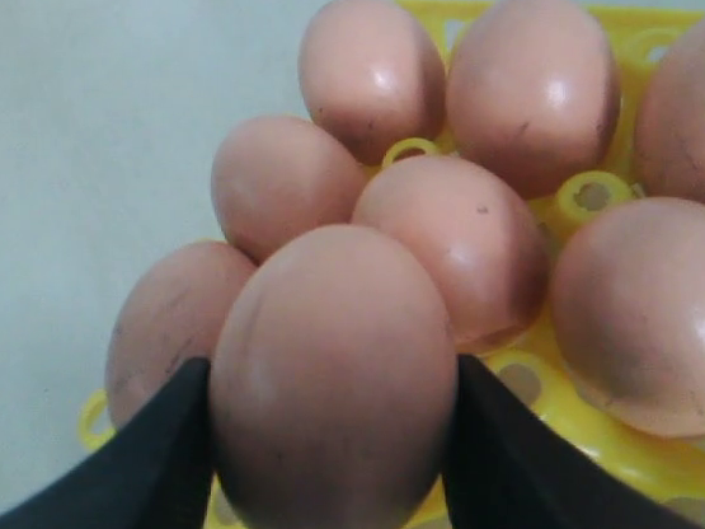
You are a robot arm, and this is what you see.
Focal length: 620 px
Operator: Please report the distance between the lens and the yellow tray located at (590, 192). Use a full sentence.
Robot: The yellow tray located at (590, 192) appears at a camera distance of 148 millimetres.
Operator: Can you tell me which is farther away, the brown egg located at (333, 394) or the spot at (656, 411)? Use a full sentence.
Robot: Measured from the camera, the farther of the brown egg located at (333, 394) and the spot at (656, 411) is the spot at (656, 411).
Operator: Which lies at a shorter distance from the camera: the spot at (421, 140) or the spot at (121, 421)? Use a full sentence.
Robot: Comparing how far the spot at (421, 140) and the spot at (121, 421) are from the camera, the nearer is the spot at (121, 421).
